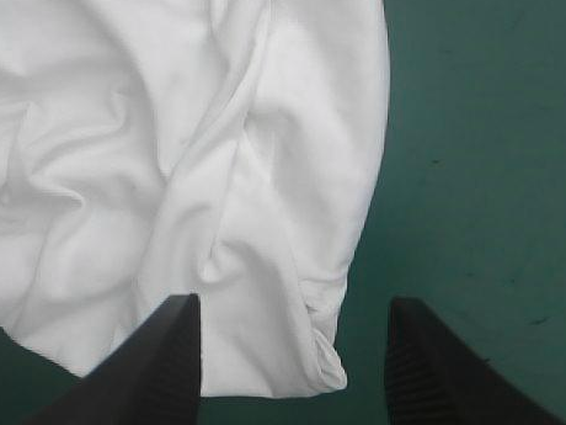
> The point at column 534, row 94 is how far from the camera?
29.3 cm or so.
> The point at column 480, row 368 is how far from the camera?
9.2 cm or so.
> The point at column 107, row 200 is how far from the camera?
30.5 cm or so.
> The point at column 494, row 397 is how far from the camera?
8.4 cm or so.
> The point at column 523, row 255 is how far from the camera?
29.5 cm or so.
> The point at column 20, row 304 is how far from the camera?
30.7 cm or so.
